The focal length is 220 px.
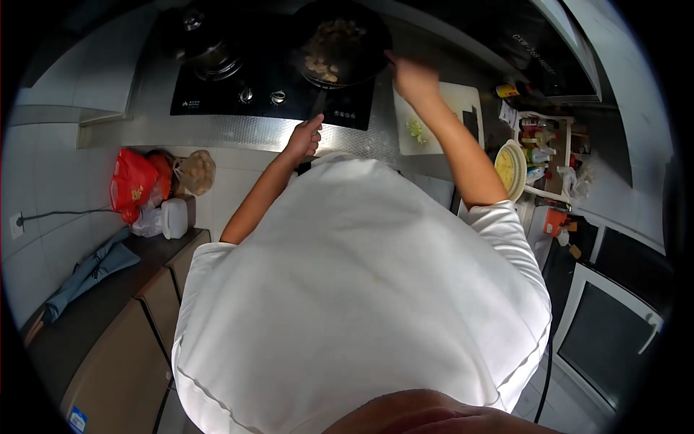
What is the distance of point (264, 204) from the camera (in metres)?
0.431

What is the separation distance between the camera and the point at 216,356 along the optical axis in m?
0.166

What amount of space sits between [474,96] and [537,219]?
69.8 centimetres

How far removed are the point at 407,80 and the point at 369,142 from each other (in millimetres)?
379

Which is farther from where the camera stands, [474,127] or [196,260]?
[474,127]

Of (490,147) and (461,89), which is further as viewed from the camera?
(490,147)

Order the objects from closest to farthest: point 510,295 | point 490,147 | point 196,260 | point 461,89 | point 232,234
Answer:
1. point 510,295
2. point 196,260
3. point 232,234
4. point 461,89
5. point 490,147

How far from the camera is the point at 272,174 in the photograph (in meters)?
0.452

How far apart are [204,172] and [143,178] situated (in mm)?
439

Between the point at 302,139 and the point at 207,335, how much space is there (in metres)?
0.430

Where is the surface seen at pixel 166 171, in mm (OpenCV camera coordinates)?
(-1042, -250, 1035)

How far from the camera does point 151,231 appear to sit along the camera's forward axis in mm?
1031

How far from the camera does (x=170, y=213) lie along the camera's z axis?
1.057 m

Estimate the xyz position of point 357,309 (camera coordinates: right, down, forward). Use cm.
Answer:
(1.8, 9.3, 20.0)

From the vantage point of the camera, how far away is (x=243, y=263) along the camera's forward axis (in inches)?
10.15

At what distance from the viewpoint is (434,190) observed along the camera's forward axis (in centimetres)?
109.8

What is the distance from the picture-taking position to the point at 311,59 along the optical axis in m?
0.540

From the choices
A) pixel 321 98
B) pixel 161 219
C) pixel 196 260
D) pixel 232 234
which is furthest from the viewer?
pixel 161 219

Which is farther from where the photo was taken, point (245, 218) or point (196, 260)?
point (245, 218)

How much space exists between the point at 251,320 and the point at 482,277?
252mm

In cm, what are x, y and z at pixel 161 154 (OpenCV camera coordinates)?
(-109.4, -36.2, 101.7)

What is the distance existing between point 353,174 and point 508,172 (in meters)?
0.823

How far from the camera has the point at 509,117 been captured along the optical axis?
0.751m
